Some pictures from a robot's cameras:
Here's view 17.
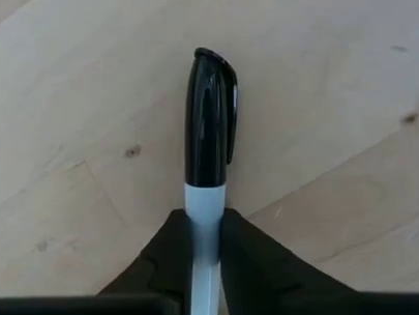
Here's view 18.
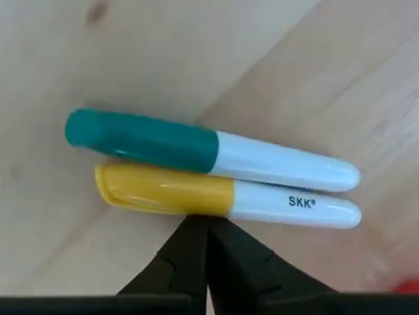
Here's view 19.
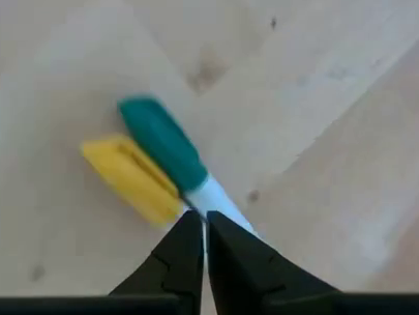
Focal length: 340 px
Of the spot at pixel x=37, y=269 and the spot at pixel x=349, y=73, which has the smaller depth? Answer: The spot at pixel x=37, y=269
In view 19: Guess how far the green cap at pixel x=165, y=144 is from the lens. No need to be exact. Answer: 11cm
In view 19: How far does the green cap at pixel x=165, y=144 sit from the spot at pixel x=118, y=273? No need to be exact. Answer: 5cm
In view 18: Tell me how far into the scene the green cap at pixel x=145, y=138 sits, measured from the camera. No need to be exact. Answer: 8cm
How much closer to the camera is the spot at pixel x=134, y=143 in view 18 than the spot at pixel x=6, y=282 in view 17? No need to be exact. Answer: 4cm
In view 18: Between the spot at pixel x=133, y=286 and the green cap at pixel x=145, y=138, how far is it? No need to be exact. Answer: 4cm
